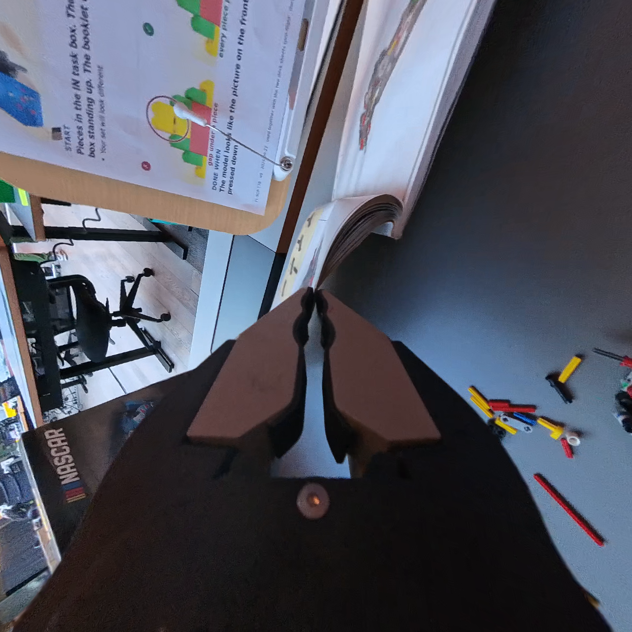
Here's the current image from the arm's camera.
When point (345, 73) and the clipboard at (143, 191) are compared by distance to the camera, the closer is the clipboard at (143, 191).
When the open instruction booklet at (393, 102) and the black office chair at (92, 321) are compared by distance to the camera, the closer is the open instruction booklet.
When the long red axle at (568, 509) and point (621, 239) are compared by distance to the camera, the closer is point (621, 239).
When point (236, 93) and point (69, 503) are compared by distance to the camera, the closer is point (236, 93).
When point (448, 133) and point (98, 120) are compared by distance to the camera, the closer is point (98, 120).
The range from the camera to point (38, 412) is fifty-nine inches.
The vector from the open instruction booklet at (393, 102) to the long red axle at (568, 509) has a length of fourteen inches.
